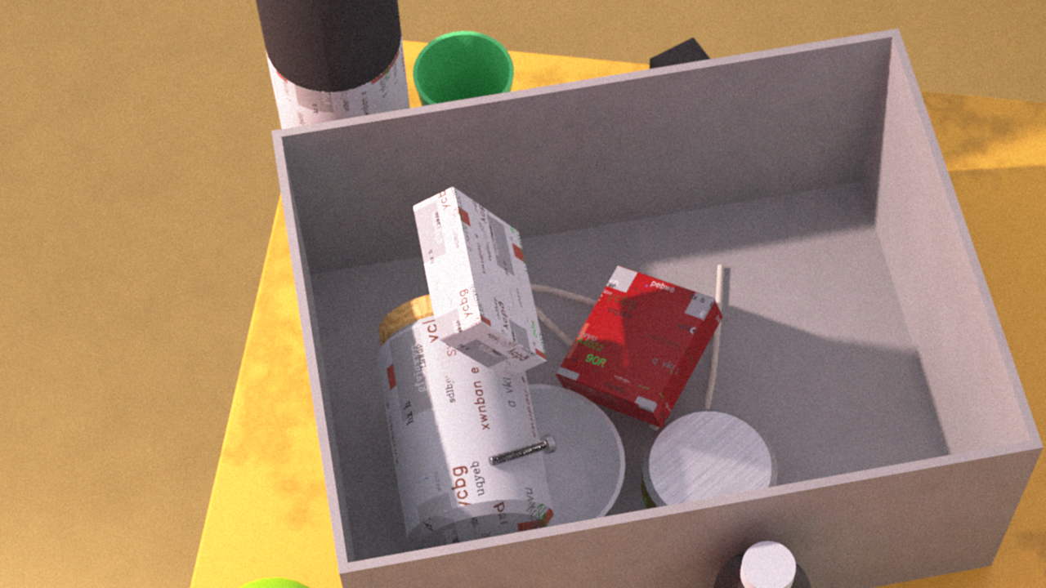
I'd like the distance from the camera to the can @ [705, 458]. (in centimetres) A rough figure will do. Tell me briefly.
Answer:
Seen from the camera, the can @ [705, 458] lies at a depth of 133 cm.
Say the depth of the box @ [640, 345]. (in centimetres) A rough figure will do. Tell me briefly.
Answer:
The camera sees the box @ [640, 345] at a depth of 135 cm.
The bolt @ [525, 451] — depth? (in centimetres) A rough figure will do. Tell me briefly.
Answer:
The bolt @ [525, 451] sits 125 cm from the camera.
